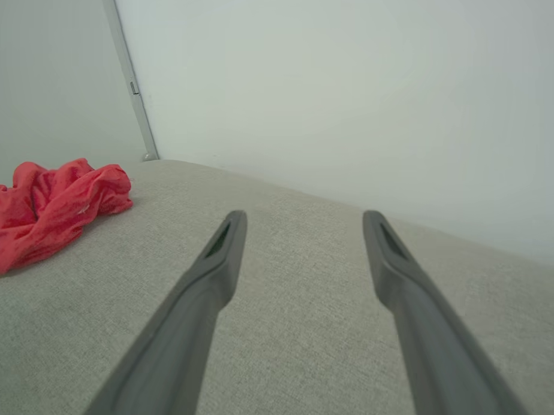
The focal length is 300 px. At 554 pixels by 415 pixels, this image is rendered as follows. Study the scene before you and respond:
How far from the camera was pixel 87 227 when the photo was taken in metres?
0.42

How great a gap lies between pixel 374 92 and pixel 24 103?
0.82 m

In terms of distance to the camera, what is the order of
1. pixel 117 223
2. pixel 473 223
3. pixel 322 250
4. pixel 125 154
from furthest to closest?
pixel 125 154
pixel 473 223
pixel 117 223
pixel 322 250

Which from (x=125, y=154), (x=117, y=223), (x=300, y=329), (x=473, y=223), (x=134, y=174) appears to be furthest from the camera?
(x=125, y=154)

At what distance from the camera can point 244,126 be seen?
731 mm

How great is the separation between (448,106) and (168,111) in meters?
0.75

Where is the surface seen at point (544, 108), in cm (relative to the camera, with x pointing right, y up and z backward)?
(38.4, 14.2, -37.7)

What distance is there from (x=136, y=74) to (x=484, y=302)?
101.5cm

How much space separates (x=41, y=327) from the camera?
0.929 feet

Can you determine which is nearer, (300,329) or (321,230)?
(300,329)

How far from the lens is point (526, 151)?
0.41 meters

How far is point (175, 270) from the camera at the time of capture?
32.9 cm

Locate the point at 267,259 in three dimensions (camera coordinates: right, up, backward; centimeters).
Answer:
(-1.1, -5.9, -33.7)

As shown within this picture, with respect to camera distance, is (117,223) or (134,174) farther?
(134,174)

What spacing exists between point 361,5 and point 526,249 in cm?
50.4

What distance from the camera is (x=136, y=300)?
0.976 ft

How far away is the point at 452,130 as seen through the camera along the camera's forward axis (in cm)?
46.1

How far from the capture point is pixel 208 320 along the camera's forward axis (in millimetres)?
74

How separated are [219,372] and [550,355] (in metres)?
0.27

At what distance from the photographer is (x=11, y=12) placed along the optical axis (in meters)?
0.66

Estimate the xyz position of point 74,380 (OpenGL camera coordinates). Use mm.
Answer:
(-161, -137, -239)

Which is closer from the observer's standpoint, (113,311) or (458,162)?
(113,311)

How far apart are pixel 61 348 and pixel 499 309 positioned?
40.0 centimetres
